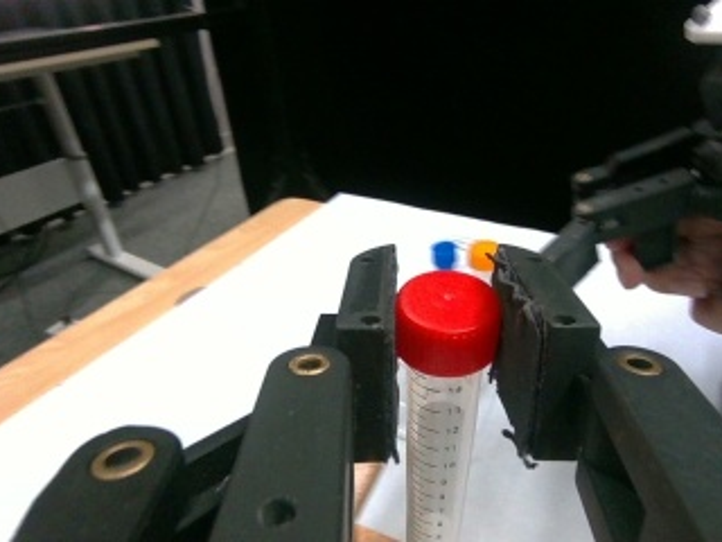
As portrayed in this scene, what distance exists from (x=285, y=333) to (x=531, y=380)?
376 mm

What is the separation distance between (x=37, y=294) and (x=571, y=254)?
6.293 feet

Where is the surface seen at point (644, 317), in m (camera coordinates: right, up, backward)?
(0.247, -0.040, -0.408)

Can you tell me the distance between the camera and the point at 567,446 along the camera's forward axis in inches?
2.97

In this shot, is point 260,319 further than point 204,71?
No

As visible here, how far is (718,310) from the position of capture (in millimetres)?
226

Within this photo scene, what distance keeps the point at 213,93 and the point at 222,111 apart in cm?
11.1

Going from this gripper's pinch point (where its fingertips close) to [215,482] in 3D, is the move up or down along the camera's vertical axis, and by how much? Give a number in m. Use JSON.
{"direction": "down", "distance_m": 0.021}

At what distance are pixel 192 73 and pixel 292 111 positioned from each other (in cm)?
126.5

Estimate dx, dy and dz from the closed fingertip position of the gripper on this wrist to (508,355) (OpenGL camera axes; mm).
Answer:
(7, -7, 28)

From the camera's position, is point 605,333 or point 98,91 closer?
point 605,333

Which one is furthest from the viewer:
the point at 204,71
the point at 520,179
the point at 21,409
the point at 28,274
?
the point at 204,71

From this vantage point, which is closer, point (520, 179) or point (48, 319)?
point (520, 179)

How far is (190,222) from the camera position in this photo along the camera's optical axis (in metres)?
2.08

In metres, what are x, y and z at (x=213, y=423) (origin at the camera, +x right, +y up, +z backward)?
(-0.104, -0.109, -0.357)

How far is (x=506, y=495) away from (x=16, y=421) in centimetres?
35.2

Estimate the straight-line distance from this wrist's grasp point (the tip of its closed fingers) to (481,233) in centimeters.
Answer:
46.1

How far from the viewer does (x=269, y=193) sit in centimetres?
164.2

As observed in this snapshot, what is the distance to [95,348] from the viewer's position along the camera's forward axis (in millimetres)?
472

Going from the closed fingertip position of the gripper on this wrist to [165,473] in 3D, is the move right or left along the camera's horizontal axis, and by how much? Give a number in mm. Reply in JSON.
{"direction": "left", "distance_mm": 40}

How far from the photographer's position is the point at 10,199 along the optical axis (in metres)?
1.55

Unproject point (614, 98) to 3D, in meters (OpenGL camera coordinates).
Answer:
(0.439, 0.299, -0.813)

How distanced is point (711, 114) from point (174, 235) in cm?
200.9

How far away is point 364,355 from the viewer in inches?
2.91

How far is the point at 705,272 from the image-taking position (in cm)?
22.4

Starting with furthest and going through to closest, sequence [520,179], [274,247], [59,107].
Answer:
1. [59,107]
2. [520,179]
3. [274,247]

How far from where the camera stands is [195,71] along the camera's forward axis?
2.45 metres
